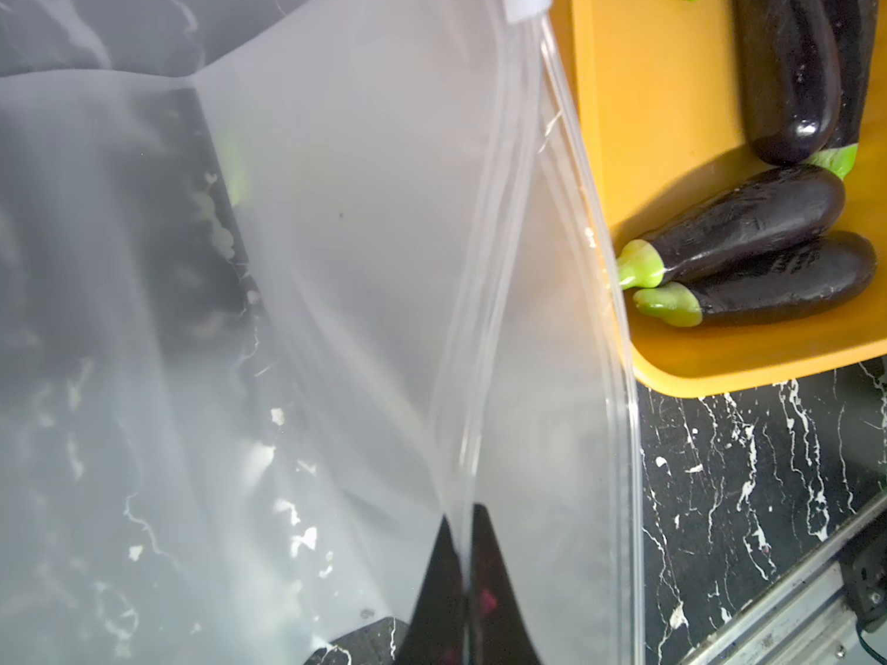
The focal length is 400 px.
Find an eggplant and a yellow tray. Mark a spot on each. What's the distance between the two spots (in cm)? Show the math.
Eggplant: pixel (783, 207), depth ≈ 21.4 cm
Yellow tray: pixel (646, 45), depth ≈ 22.2 cm
Offset in the image plane ≈ 11.2 cm
Depth offset = 22.2 - 21.4 = 0.8 cm
Straight-line distance = √(offset in the image plane² + depth offset²) = √(11.2² + 0.8²) = 11.2 cm
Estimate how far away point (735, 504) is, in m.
0.275
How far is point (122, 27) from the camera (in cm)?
15.4
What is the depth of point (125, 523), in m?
0.163
